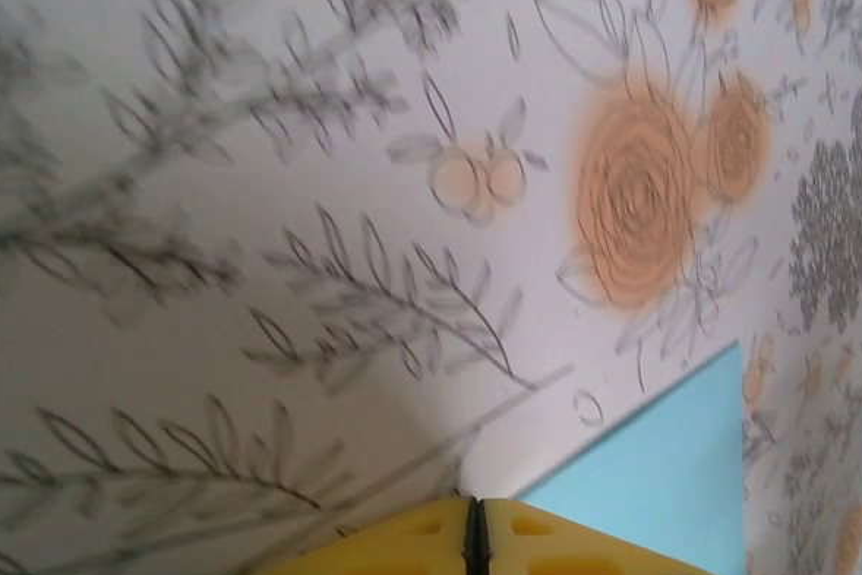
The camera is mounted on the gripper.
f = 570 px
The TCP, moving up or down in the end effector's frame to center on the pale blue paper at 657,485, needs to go 2.4 cm down.
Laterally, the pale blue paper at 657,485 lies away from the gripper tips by 4.4 cm to the right.
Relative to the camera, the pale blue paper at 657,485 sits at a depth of 13.5 cm.
